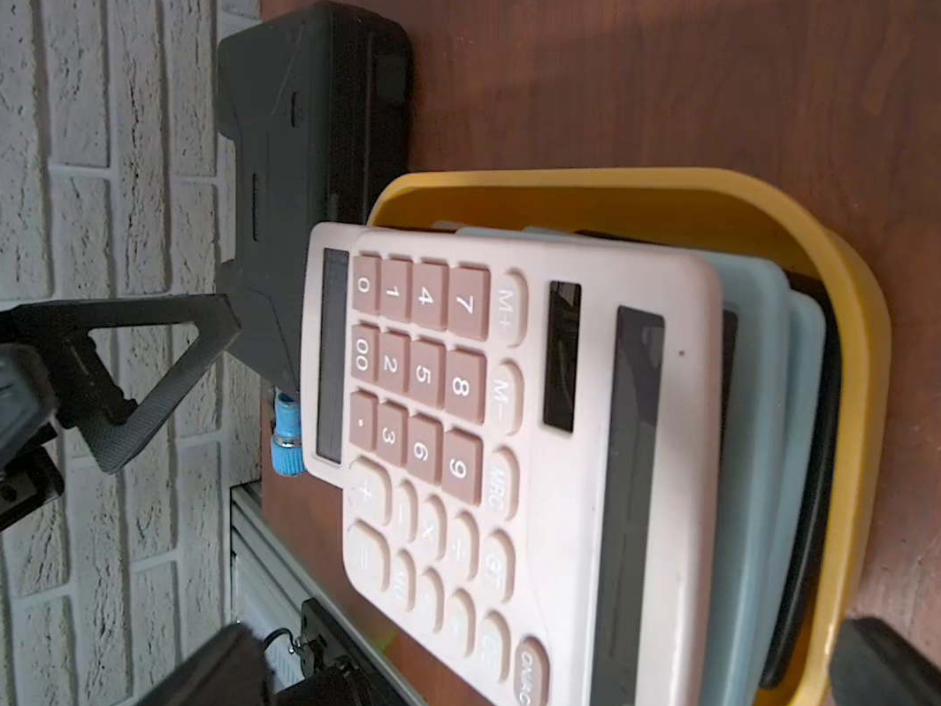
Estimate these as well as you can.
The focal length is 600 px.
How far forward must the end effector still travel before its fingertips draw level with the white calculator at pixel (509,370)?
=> approximately 71 mm
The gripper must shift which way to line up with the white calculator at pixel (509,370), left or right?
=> left
